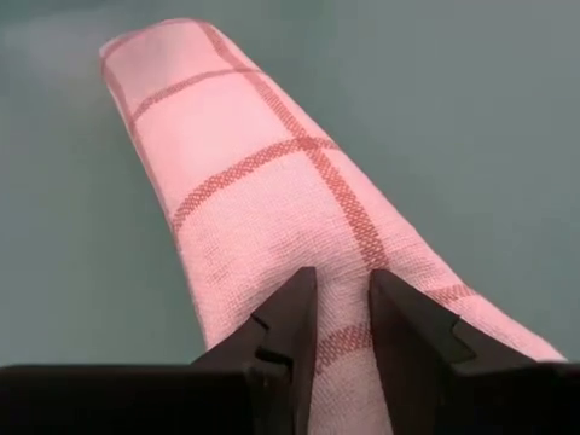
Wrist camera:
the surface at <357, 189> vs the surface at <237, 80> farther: surface at <237, 80>
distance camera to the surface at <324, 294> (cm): 10.1
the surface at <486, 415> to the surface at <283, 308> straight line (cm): 4.0
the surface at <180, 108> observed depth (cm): 14.1
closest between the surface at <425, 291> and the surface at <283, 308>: surface at <283, 308>
